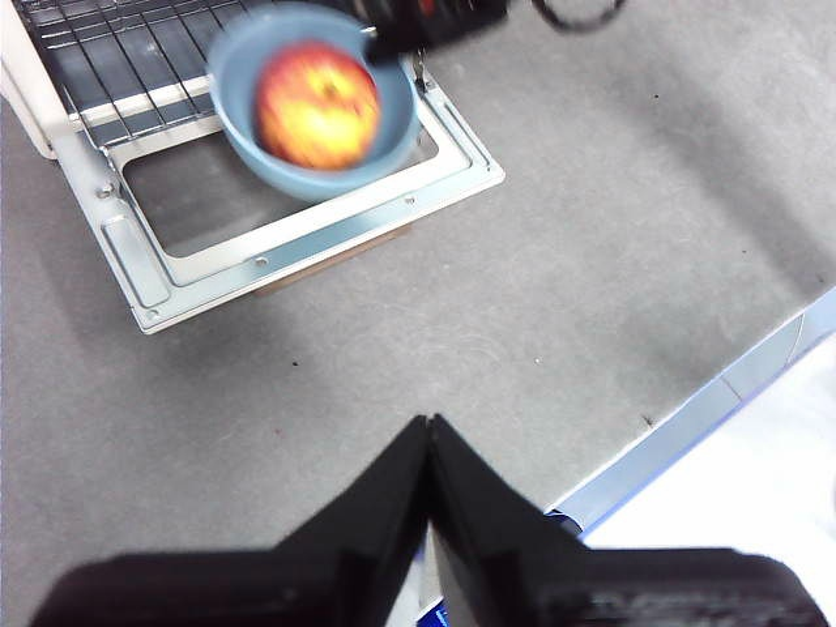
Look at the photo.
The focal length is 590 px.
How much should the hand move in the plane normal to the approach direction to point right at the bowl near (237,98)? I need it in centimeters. 13.0 cm to the left and 6.7 cm up in the gripper frame.
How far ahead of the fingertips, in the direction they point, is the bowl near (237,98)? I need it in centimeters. About 32.4 cm, forward only.
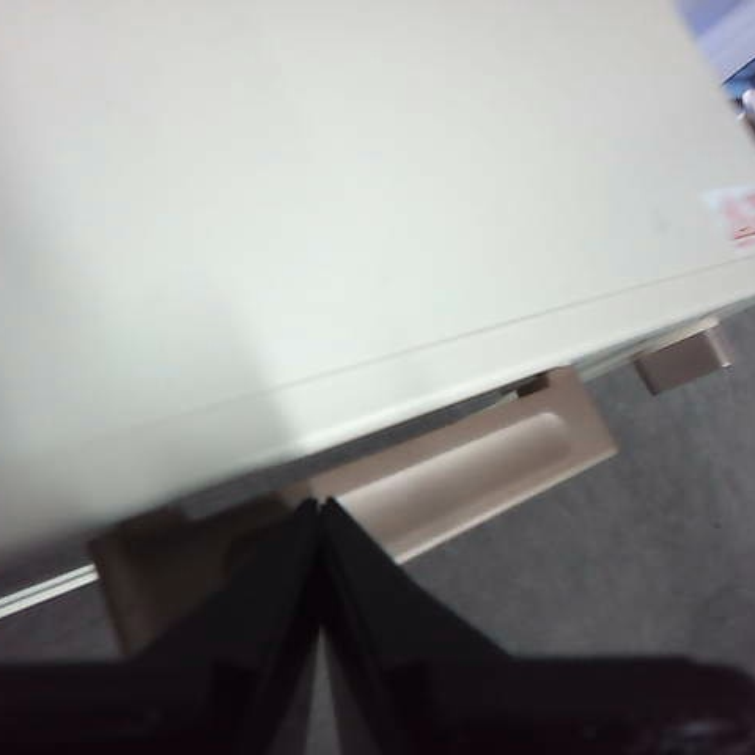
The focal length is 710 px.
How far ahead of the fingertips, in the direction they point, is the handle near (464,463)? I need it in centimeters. About 4.4 cm, forward only.
